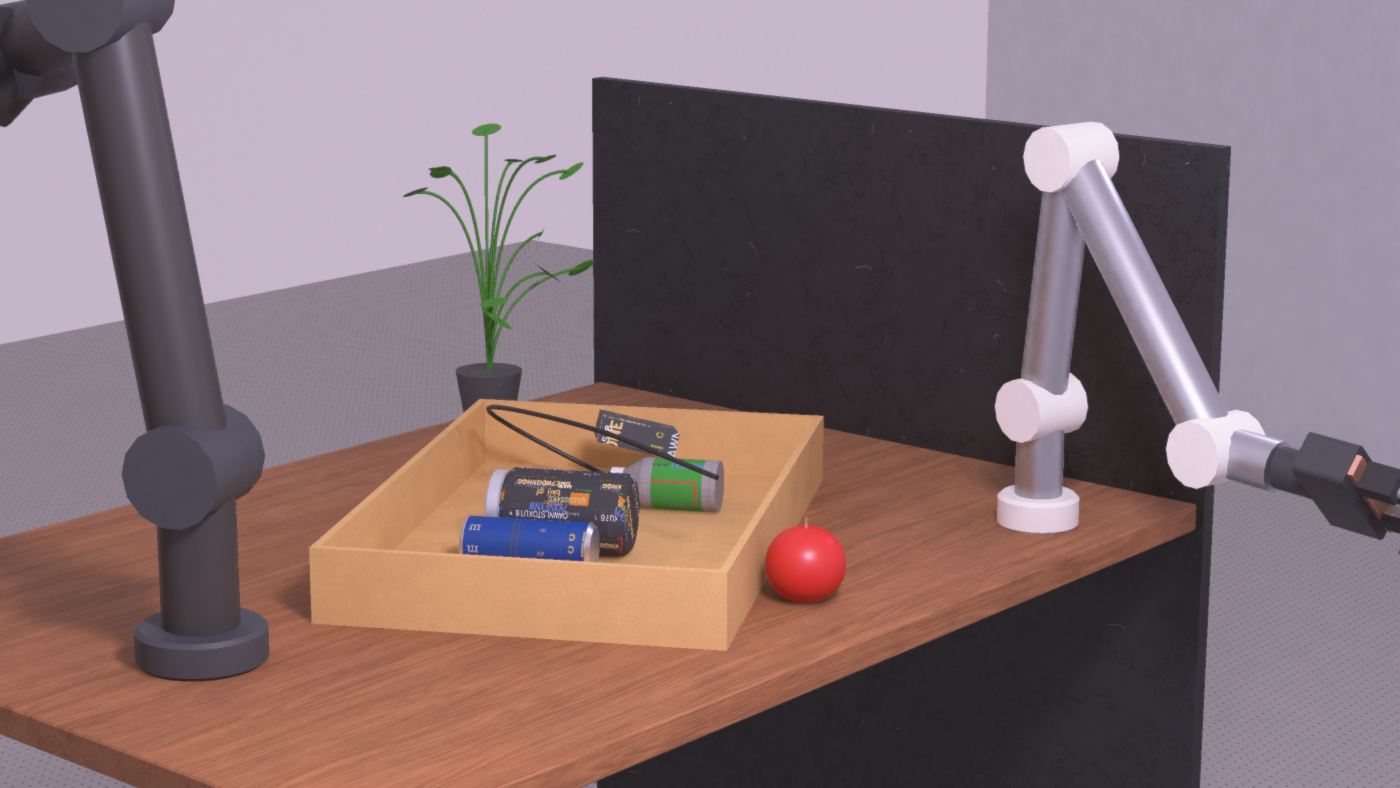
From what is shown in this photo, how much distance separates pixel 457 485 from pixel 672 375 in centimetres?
50.4

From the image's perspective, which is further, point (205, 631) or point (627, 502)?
point (627, 502)

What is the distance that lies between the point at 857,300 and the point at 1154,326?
61.9 cm

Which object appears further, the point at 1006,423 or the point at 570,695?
the point at 1006,423

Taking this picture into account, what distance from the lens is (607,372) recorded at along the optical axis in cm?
353.5

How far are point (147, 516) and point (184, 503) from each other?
3.9 centimetres

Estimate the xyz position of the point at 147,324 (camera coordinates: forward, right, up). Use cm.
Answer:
(237.8, -48.2, 6.1)

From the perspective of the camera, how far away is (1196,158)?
9.556 feet

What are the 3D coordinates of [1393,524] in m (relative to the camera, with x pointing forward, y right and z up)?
(2.544, 0.647, -0.122)

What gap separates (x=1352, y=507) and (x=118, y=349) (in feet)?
17.885

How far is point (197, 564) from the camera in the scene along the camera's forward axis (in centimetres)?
242.3

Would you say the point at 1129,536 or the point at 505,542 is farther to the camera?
the point at 1129,536

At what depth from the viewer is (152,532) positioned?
2.876m

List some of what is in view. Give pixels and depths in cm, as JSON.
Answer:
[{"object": "bottle", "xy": [677, 484], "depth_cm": 292.1}]

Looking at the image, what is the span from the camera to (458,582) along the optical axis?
254.6cm

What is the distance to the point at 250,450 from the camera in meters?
2.446

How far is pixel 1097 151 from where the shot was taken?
2.772m

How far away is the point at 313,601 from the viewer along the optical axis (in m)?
2.579
